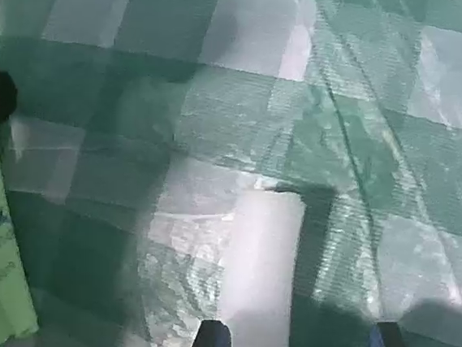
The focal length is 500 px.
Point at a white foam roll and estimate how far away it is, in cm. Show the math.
Position in the image: (253, 288)
Endpoints: (218, 311), (290, 318)
Size in pixels = √((290 − 218)² + (318 − 311)²) = 72 px
True size ≈ 2.1 cm
Distance = focal length × true size ÷ size in pixels = 500 × 2.1 ÷ 72 = 14.6 cm
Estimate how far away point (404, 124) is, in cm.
14.1
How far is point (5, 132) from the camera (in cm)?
16.5
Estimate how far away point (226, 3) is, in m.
0.154
